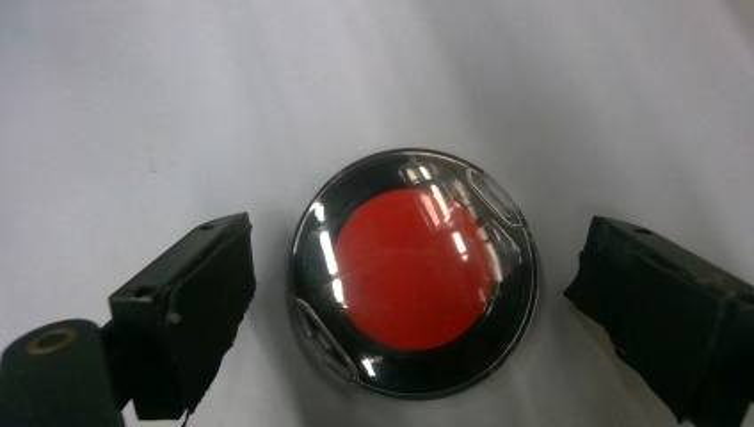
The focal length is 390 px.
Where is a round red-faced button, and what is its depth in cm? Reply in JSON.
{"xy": [411, 255], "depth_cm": 9.6}
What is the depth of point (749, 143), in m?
0.107
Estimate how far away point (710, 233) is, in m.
0.103
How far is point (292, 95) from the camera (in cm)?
11.5
